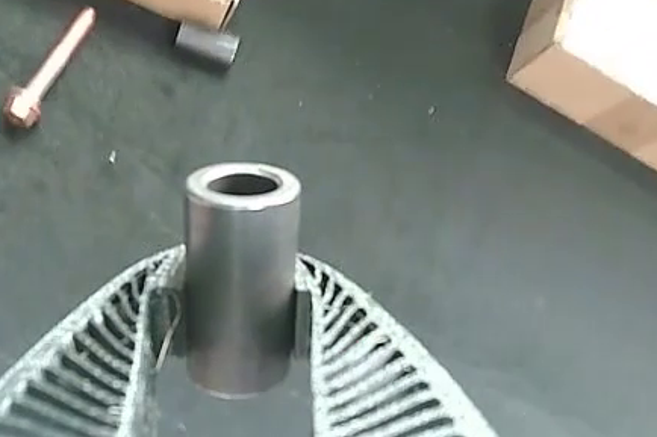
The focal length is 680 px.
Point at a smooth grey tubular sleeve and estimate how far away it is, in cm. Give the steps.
Location: (241, 272)
Endpoints: (239, 397), (243, 164)
Apparent size = sqrt((243 - 239)^2 + (397 - 164)^2) = 233 px
Real size: about 4.3 cm
Distance from the camera = focal length * real size / apparent size = 680 * 4.3 / 233 = 12.5 cm
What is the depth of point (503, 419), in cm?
37.9
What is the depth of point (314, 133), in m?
0.405
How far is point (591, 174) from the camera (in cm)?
45.9
